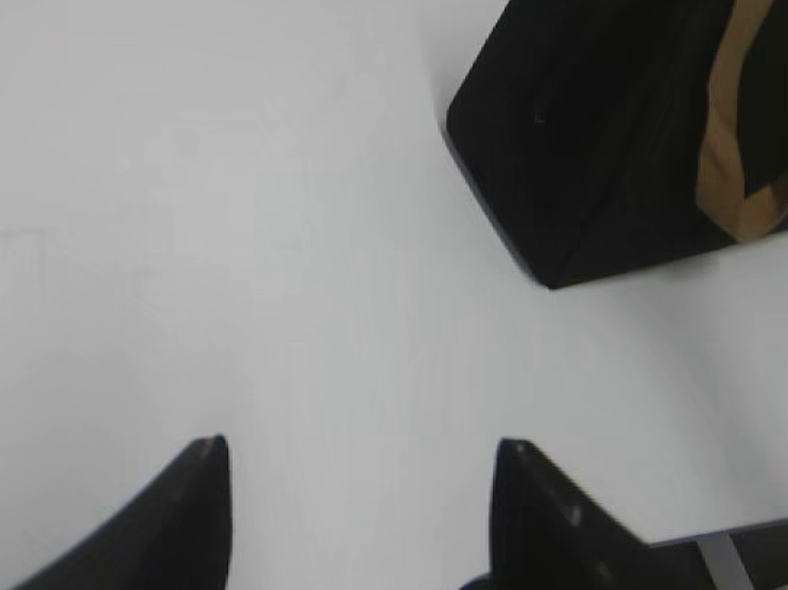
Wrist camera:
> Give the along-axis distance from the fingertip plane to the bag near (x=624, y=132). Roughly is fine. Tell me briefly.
About 222 millimetres.
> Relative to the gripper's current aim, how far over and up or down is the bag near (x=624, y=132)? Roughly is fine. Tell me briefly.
117 millimetres right and 31 millimetres up, then it's aligned.
